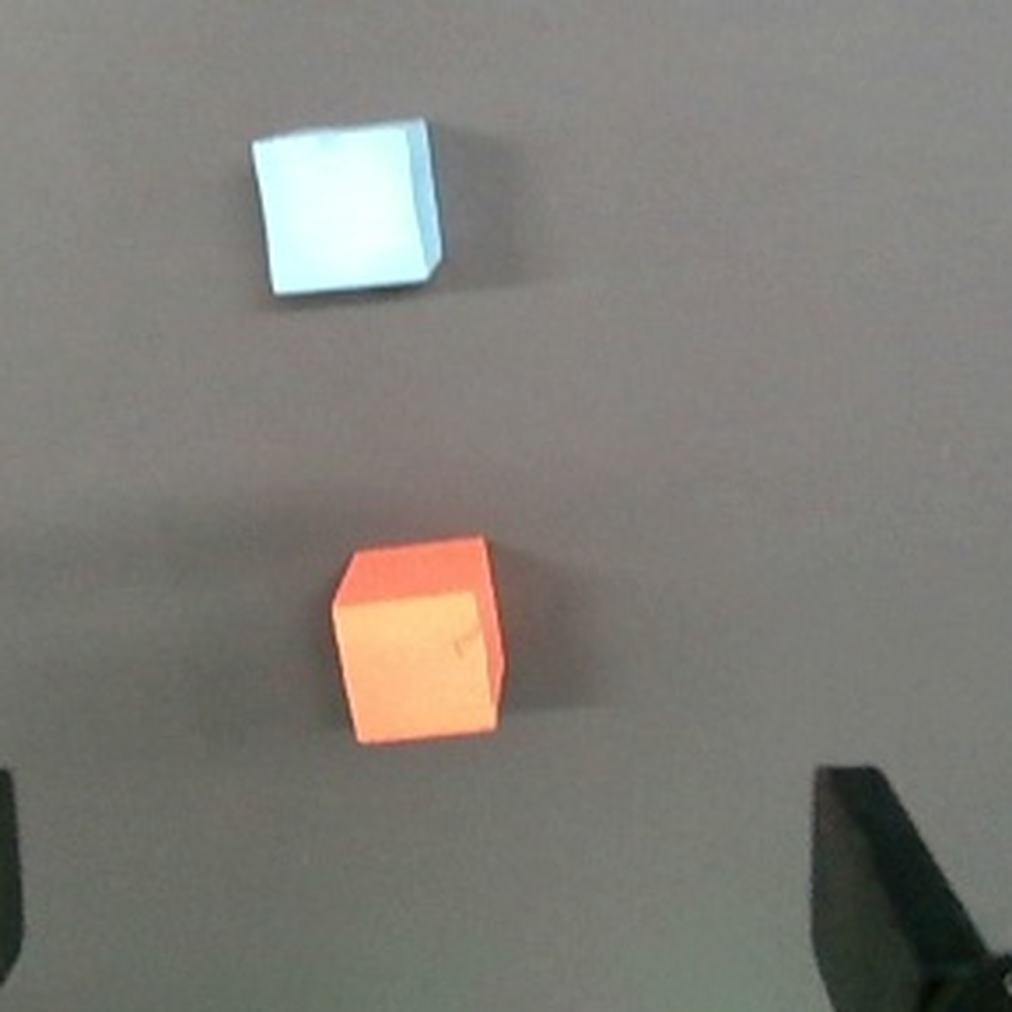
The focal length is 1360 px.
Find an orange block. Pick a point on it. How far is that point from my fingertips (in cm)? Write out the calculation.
Where the fingertips would meet: pixel (389, 831), depth ~ 16.4 cm
Orange block: pixel (418, 642), depth ~ 55.9 cm
Forward = object depth - fingertip depth = 55.9 - 16.4 = 39.5 cm
Right of the fingertips ~ -1.4 cm
Down from the fingertips ~ 6.6 cm
Distance = sqrt(forward**2 + right**2 + down**2) = sqrt(39.5**2 + (-1.4)**2 + 6.6**2) = 40.1 cm
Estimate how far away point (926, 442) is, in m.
0.583
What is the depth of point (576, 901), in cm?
64.2
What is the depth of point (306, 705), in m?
0.631
